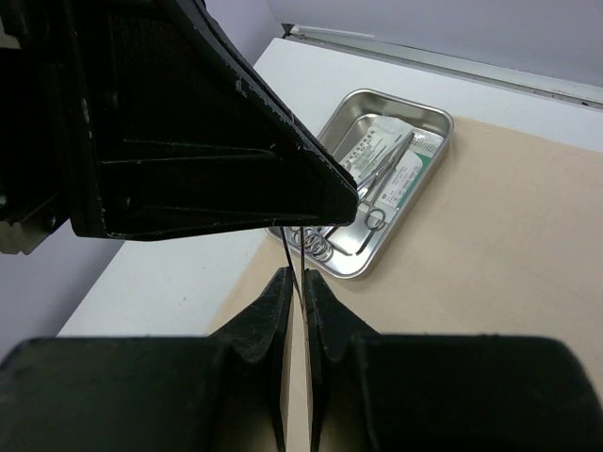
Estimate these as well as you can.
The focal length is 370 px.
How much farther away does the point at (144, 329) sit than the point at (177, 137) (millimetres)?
452 mm
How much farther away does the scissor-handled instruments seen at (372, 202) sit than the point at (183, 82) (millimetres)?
380 mm
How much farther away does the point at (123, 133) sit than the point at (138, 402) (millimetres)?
74 mm
